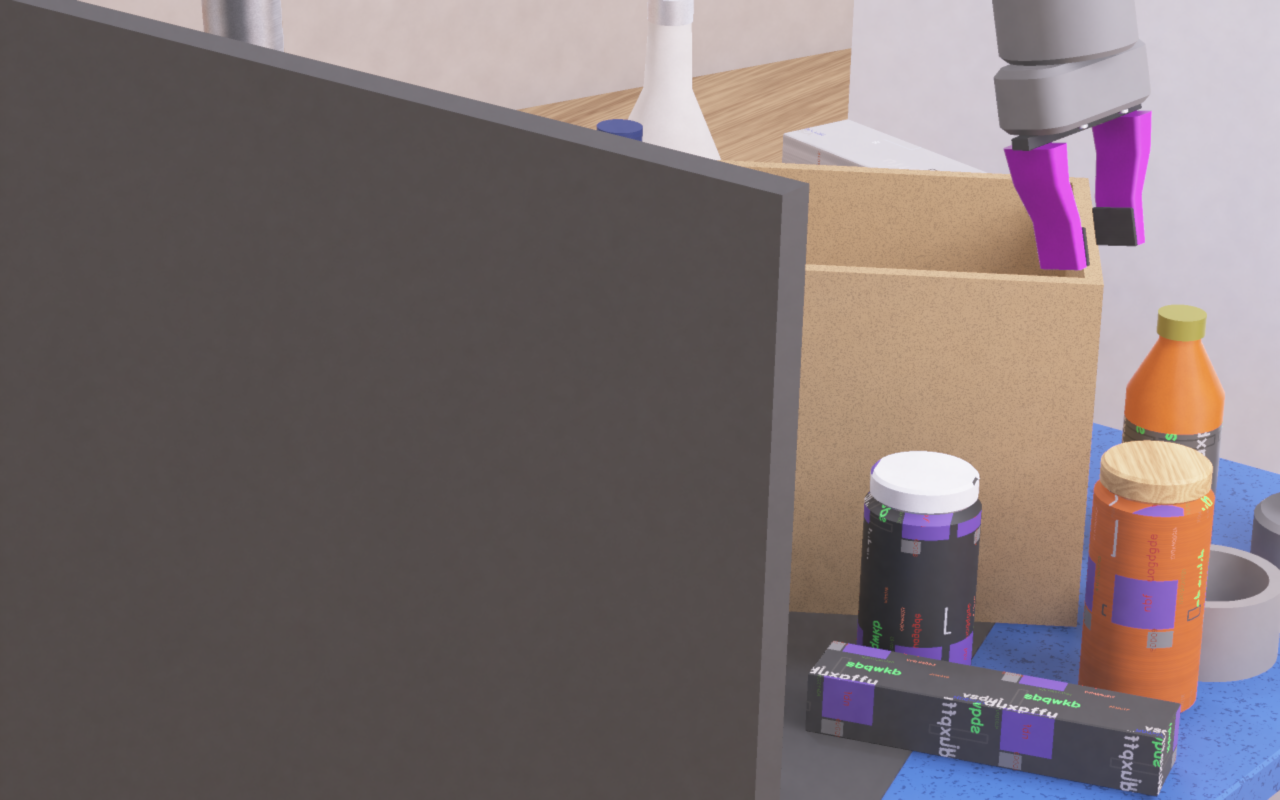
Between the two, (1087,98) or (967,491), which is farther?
(967,491)

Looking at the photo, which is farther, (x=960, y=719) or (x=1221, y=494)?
(x=1221, y=494)

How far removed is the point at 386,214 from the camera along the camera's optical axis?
1673 mm

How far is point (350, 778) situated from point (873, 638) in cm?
47.9

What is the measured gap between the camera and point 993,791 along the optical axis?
2092 millimetres

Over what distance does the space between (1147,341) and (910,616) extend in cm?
59.1

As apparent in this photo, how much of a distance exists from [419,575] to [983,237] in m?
0.771

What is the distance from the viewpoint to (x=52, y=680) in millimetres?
1897

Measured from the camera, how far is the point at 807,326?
223.1cm

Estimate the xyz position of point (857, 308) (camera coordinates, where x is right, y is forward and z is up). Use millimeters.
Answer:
(128, 2225, 54)

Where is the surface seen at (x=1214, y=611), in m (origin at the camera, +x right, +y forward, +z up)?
(0.336, 2.212, -0.124)

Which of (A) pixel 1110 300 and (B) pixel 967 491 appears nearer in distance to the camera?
(B) pixel 967 491

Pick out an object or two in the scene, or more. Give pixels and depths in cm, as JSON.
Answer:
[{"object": "jar", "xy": [1147, 571], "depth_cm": 213.6}]

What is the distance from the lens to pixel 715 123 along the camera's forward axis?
6.092 metres

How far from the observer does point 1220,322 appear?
265.3 cm

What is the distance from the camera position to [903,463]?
2.176 meters

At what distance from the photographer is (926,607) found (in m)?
2.161

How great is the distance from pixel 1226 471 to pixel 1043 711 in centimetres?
48.1
